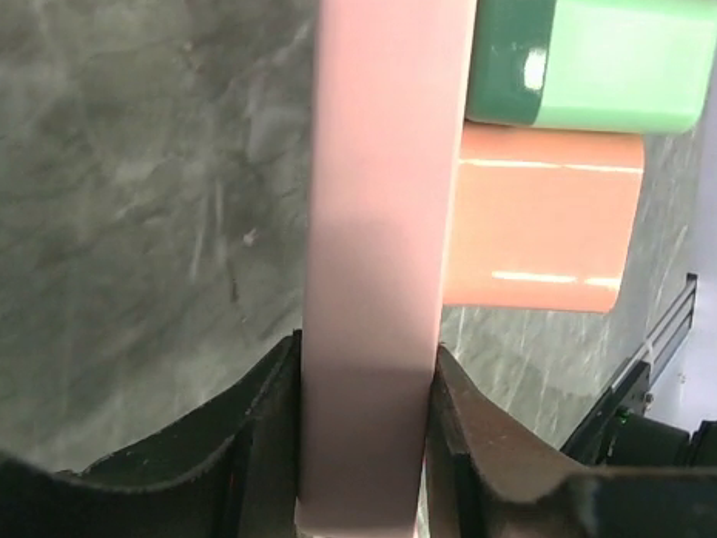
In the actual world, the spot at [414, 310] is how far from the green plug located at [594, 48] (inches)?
about 2.2 inches
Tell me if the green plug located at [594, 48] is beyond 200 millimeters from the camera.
no
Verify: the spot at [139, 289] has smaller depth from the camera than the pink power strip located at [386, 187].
no
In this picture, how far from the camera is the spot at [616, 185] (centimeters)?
about 11.9 centimeters
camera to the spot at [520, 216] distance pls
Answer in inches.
about 4.7 inches
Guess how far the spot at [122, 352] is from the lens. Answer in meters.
about 0.167 meters
